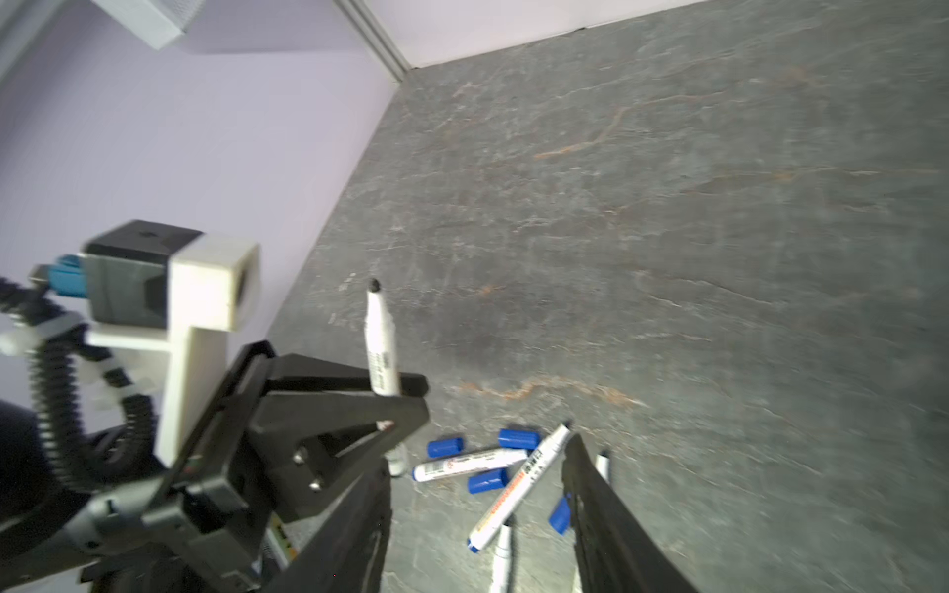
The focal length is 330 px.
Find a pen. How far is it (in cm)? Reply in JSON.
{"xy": [541, 458], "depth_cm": 26.5}
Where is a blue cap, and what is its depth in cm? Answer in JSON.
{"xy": [492, 480], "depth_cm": 28.0}
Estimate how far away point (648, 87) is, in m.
0.36
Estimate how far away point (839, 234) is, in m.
0.23
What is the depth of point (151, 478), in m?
0.15
